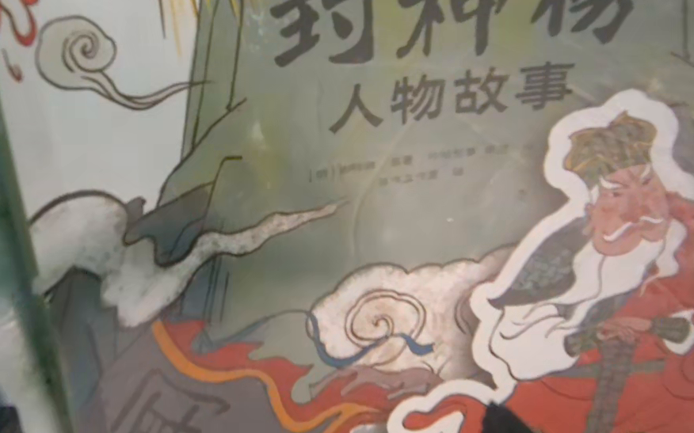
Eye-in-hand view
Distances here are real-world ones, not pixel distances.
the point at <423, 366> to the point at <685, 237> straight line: 70 millimeters
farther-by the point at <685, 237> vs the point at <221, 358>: 38 millimeters
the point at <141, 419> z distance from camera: 108 millimeters
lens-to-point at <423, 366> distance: 139 millimeters
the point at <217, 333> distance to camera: 109 millimeters
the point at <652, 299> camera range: 158 millimeters
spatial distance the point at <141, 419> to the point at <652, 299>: 129 millimeters
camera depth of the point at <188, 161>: 90 millimeters
